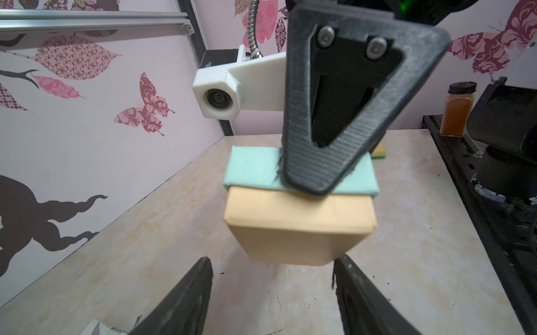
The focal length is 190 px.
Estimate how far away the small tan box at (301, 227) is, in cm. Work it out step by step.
Physical size ≈ 4.6 cm
Opposite edges: (225, 222), (371, 232)
Apparent size = √((371 - 225)² + (232 - 222)²) = 146 px
Depth = focal length × physical size / apparent size = 190 × 4.6 / 146 = 6.0 cm
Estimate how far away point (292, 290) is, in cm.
24.8
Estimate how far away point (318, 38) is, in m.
0.077
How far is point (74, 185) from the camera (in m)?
0.448
